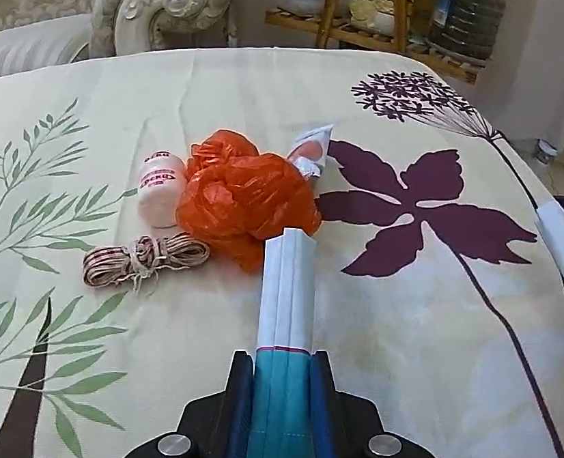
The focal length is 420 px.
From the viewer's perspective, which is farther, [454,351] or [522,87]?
[522,87]

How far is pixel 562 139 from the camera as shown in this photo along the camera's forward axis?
147.0 centimetres

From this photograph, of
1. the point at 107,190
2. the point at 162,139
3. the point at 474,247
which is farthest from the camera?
the point at 162,139

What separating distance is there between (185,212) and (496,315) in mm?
140

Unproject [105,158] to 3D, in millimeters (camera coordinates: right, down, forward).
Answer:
(-107, -44, 239)

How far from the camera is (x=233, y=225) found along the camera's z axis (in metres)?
0.159

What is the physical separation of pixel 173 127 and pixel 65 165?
7.5 centimetres

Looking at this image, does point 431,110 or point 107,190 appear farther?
point 431,110

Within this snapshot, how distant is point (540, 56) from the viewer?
127.3 centimetres

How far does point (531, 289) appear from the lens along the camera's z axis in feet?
0.574

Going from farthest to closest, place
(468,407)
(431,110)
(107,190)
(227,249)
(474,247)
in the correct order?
(431,110), (107,190), (474,247), (227,249), (468,407)

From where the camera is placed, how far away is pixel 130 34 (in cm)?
82.1

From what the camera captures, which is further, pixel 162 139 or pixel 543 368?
pixel 162 139

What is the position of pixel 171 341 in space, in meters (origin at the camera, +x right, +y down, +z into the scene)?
(-0.042, 0.042, 0.151)

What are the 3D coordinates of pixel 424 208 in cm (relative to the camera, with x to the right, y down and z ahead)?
(7.6, -1.2, 21.8)

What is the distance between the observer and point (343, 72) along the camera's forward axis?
35.7cm

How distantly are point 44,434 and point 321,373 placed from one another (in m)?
0.100

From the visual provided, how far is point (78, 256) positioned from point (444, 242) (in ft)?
0.576

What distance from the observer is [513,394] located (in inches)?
5.42

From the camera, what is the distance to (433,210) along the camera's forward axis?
216 mm

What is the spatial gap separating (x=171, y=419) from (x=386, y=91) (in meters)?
0.301

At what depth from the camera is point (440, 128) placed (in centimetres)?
28.6
